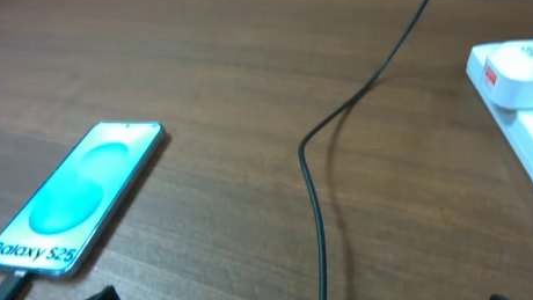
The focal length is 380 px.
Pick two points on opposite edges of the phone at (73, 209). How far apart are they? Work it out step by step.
Actual size ~ 14.3 cm
Endpoints: (21, 270), (150, 122)
Size in the image = sqrt((150 - 21)**2 + (270 - 122)**2) = 196 px
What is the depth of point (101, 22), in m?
0.519
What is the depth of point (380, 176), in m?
0.268
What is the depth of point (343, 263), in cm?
22.0
